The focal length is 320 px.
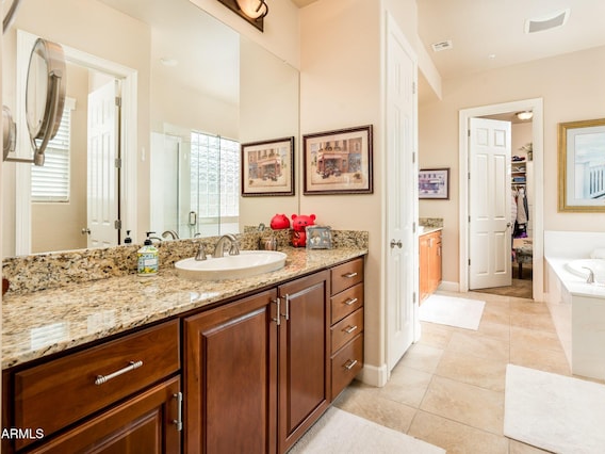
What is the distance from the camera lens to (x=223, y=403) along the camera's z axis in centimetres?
108

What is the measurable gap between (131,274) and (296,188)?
1.32m

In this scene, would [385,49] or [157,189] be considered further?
[385,49]

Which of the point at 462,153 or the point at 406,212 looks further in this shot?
the point at 462,153

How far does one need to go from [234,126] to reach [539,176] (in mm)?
3649

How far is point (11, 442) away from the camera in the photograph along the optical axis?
0.63 m

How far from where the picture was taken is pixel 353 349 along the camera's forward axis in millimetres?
1977

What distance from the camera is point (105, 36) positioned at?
1.30m

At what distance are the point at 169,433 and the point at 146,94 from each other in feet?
4.51

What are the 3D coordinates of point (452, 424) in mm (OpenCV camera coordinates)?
(807, 1064, 1685)

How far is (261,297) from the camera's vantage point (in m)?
1.25

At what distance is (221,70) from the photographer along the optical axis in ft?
6.16

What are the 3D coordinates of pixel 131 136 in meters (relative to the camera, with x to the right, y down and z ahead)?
(-0.76, -0.40, 1.43)

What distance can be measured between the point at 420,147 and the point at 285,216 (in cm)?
310

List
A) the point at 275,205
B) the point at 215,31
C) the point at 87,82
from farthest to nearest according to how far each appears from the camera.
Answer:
1. the point at 275,205
2. the point at 215,31
3. the point at 87,82

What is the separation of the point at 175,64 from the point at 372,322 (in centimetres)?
189

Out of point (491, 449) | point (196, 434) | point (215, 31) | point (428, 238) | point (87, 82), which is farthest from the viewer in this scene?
point (428, 238)

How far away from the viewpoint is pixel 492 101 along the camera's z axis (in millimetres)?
4028

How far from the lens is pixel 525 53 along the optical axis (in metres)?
3.60

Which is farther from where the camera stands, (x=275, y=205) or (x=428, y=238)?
(x=428, y=238)

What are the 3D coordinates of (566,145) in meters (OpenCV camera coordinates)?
(3.05, -0.94, 3.59)

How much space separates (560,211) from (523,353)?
211 cm

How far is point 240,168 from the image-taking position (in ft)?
6.83
